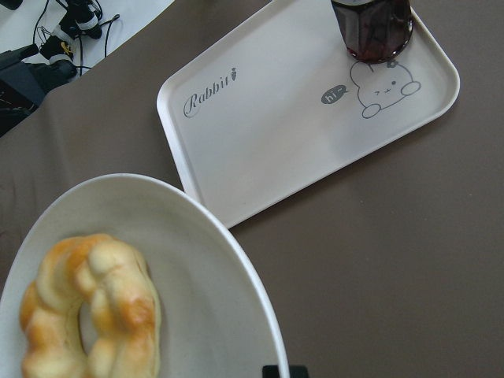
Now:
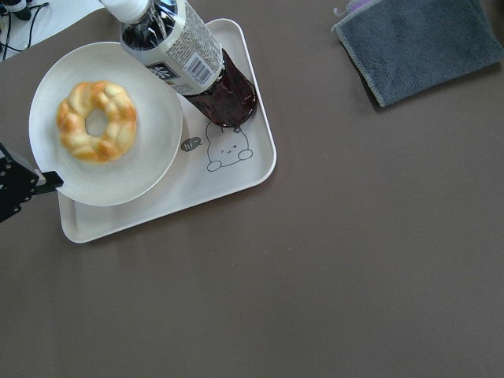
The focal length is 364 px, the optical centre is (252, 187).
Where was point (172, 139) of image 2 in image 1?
[309, 94]
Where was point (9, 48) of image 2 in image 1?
[84, 68]
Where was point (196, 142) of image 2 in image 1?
[340, 91]
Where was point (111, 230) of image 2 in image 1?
[252, 211]
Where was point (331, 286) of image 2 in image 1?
out of view
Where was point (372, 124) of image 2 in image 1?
out of view
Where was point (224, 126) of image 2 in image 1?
[374, 63]
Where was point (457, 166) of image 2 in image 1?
out of view
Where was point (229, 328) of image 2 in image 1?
[441, 298]
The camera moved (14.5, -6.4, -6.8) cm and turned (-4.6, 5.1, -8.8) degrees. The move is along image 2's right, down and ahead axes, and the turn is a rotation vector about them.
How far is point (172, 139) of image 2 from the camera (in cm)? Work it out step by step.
In image 1: (309, 94)
Lens distortion: small
Without the rotation = (309, 94) rotated by (4.6, -5.1, 8.8) degrees = (293, 71)
Parallax in x = 293 - 172 = 121 px
Pixels from centre = 293 - 252 = 41 px
Depth = (focal length · move right - pixels from centre · move ahead) / parallax = (364 · 14.5 - 41 · (-6.8)) / 121 = (5278 - (-278.8)) / 121 = 5556.8 / 121 = 45.9 cm
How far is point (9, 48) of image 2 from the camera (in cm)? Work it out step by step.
In image 1: (84, 68)
Lens distortion: small
Without the rotation = (84, 68) rotated by (4.6, -5.1, 8.8) degrees = (61, -1)
Parallax in x = 61 - 9 = 52 px
Pixels from centre = 61 - 252 = -191 px
Depth = (focal length · move right - pixels from centre · move ahead) / parallax = (364 · 14.5 - (-191) · (-6.8)) / 52 = (5278 - 1298.8) / 52 = 3979.2 / 52 = 76.5 cm
